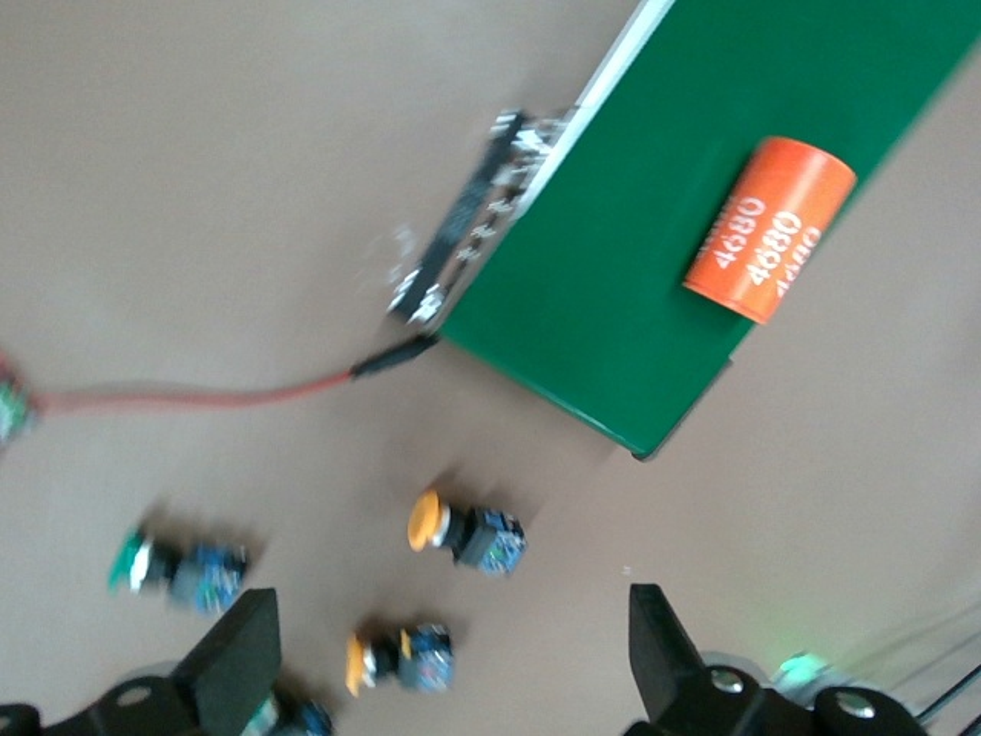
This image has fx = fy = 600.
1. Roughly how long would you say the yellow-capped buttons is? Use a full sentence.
Based on the photo, the length of the yellow-capped buttons is estimated at 8.3 cm.
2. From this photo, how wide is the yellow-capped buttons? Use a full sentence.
The physical width of the yellow-capped buttons comes out to 4.3 cm.
